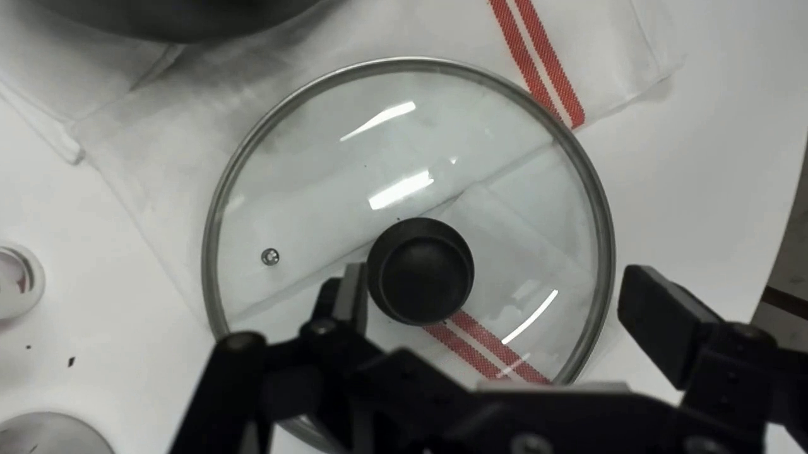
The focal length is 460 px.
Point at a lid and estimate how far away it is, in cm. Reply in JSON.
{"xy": [411, 139], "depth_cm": 29.2}
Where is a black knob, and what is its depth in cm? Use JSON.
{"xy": [419, 257], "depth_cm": 22.5}
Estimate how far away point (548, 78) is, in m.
0.30
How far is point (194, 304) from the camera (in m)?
0.29
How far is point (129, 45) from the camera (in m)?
0.27
